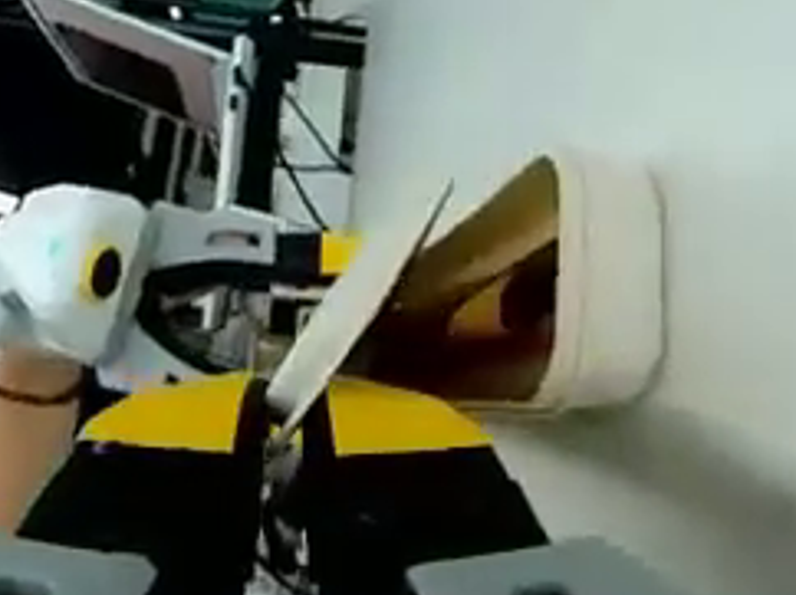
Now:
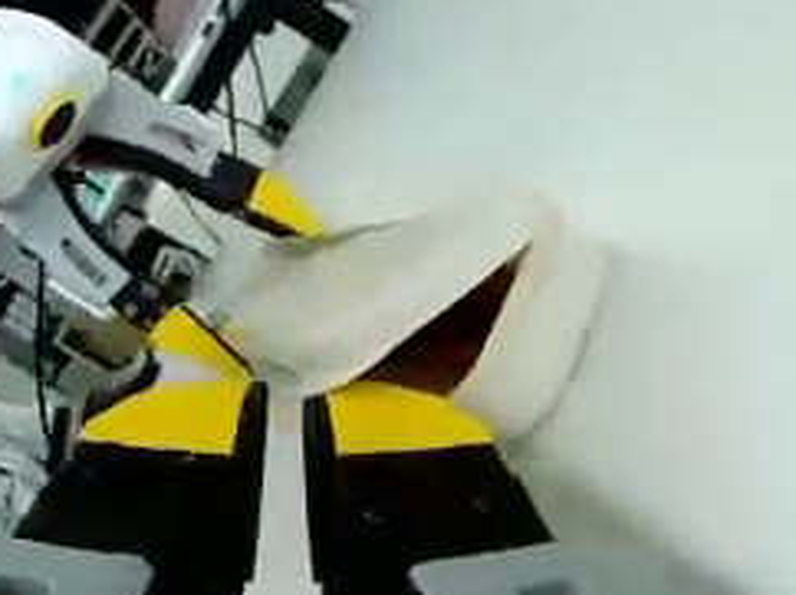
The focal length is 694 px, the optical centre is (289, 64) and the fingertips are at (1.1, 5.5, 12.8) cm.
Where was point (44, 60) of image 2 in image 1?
[69, 221]
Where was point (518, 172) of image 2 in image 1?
[563, 131]
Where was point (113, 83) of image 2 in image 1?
[154, 213]
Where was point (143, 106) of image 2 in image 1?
[192, 224]
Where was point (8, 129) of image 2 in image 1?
[60, 294]
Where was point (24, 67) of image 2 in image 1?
[55, 233]
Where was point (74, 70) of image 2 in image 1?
[102, 218]
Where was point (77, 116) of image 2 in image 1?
[125, 258]
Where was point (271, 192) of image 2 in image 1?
[335, 248]
